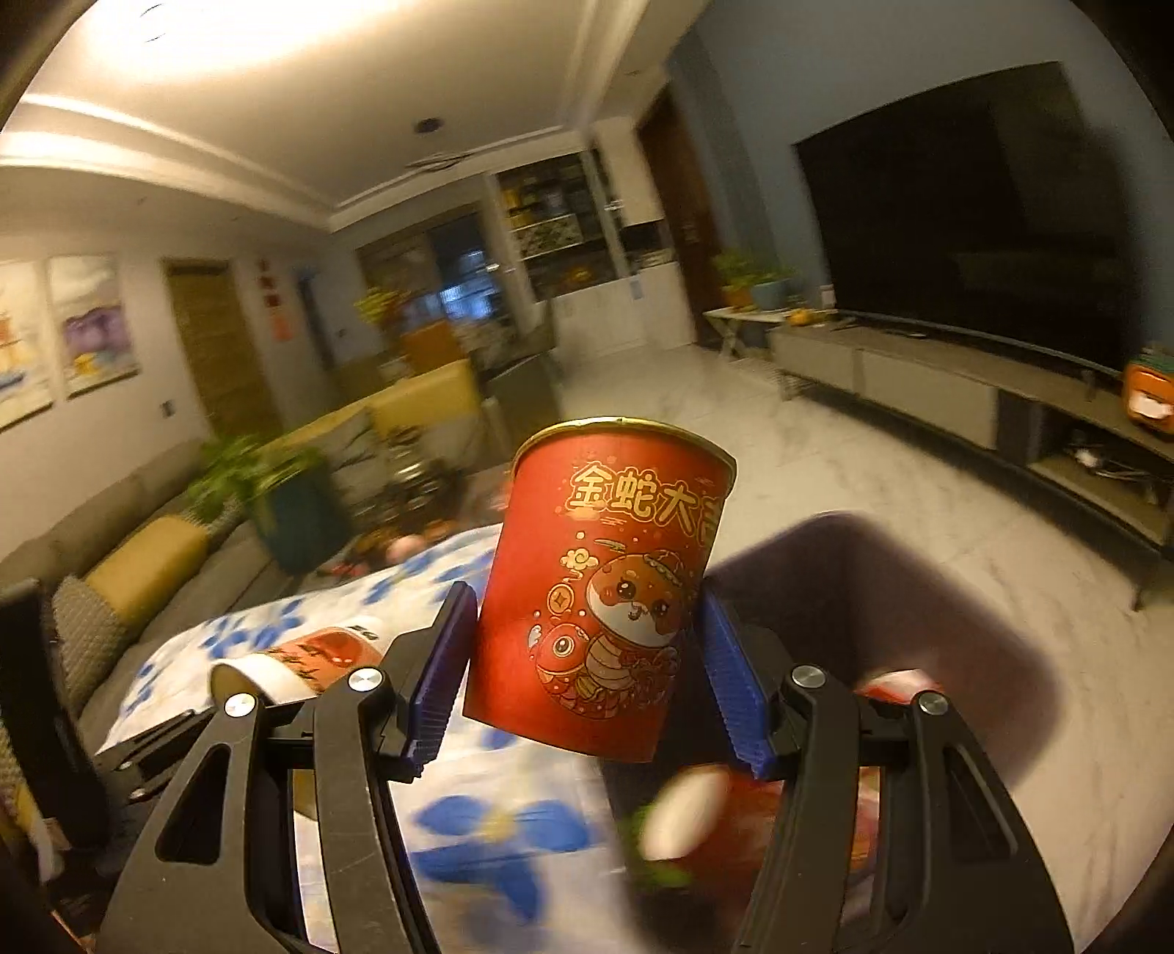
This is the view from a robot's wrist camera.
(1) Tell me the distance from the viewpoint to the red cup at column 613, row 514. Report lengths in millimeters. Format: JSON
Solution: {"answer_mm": 100}
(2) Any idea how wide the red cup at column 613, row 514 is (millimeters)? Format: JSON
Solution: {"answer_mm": 50}
